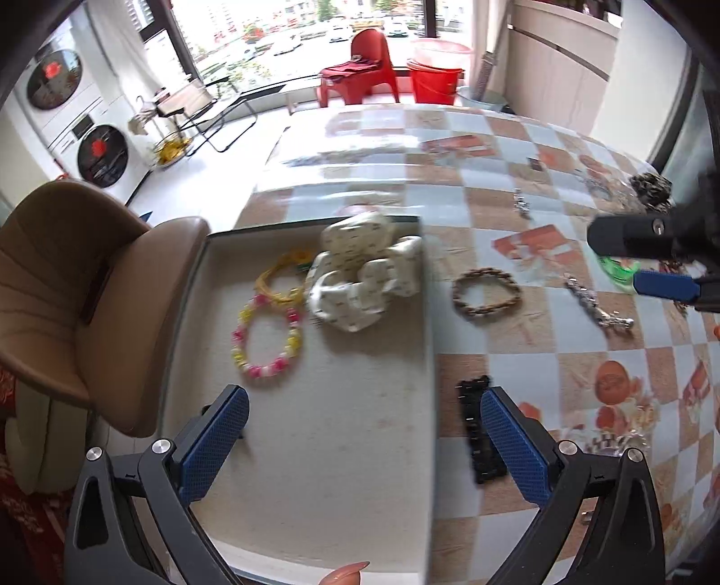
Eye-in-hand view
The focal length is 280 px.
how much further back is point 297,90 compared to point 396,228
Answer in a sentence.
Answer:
The depth gap between point 396,228 and the farther point 297,90 is 1.180 m.
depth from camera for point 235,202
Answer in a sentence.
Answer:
The distance between the lens and point 235,202 is 1.185 m.
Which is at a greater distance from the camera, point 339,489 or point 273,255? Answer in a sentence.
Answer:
From the camera's viewpoint, the farther of point 339,489 and point 273,255 is point 273,255.
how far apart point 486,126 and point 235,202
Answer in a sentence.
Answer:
In the real scene, point 486,126 and point 235,202 are separated by 1.201 m, point to point.
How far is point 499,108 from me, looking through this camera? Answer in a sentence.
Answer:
The depth of point 499,108 is 1.243 m.
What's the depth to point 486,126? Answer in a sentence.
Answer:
In this image, the depth of point 486,126 is roughly 0.332 m.
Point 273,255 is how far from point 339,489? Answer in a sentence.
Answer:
The distance of point 339,489 from point 273,255 is about 0.215 m.
